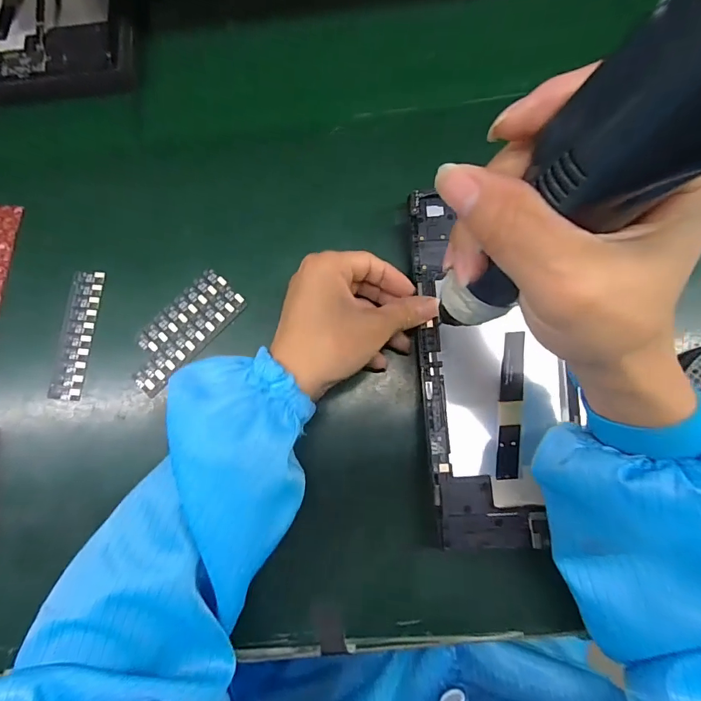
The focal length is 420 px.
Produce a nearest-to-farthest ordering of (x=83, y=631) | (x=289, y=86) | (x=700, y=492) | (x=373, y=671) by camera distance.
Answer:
1. (x=700, y=492)
2. (x=83, y=631)
3. (x=373, y=671)
4. (x=289, y=86)

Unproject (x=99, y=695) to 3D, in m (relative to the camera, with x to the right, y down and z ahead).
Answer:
(-0.125, 0.171, 0.215)

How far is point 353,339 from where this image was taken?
0.246 metres

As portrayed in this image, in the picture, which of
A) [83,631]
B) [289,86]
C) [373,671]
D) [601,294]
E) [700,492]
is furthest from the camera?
[289,86]

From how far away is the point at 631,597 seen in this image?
0.726 feet

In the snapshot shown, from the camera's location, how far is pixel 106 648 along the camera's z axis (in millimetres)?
219

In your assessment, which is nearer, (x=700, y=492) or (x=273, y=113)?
(x=700, y=492)

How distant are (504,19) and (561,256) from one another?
71.5 centimetres

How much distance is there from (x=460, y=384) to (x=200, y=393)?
0.750ft

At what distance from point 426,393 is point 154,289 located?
0.745ft

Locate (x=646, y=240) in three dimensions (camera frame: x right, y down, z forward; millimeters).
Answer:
(92, -34, 131)

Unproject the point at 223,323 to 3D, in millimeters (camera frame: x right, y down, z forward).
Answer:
(-96, -21, 316)

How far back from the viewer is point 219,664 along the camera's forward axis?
0.802 ft

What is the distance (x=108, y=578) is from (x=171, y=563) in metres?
0.032

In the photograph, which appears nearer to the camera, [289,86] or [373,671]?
[373,671]

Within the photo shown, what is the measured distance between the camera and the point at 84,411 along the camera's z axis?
1.012ft

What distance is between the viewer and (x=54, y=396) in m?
0.310

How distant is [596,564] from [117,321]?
13.73 inches

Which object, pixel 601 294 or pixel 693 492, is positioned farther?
pixel 693 492

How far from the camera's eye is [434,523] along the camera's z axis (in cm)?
27.2

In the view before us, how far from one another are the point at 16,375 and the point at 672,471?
404 millimetres

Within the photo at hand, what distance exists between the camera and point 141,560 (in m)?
0.219

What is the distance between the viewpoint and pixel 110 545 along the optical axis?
225 mm
